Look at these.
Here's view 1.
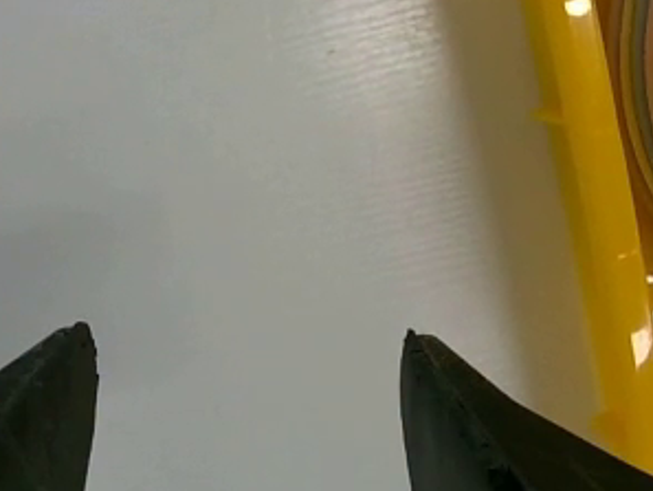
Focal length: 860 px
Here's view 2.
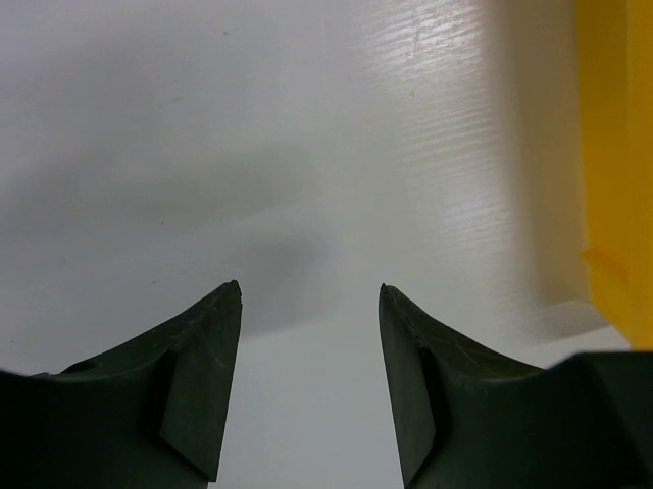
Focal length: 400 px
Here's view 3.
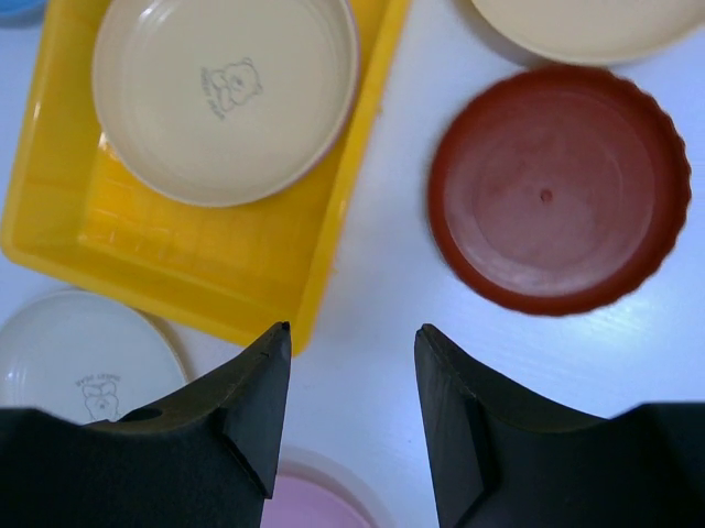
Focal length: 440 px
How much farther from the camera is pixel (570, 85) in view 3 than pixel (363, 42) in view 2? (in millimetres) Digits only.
137
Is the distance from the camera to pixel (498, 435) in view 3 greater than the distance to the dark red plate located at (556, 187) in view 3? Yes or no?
no
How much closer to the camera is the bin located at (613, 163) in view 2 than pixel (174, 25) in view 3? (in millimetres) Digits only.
172
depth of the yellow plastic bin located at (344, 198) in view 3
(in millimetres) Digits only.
281
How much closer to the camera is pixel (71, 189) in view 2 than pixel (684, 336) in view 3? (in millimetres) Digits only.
118
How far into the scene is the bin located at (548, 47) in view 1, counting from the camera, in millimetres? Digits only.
262
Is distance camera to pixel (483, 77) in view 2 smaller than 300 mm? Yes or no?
yes
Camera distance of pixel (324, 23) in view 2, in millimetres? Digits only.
162
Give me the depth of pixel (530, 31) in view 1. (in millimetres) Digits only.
300
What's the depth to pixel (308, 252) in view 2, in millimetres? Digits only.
206
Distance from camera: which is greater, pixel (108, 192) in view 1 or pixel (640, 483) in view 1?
pixel (108, 192) in view 1
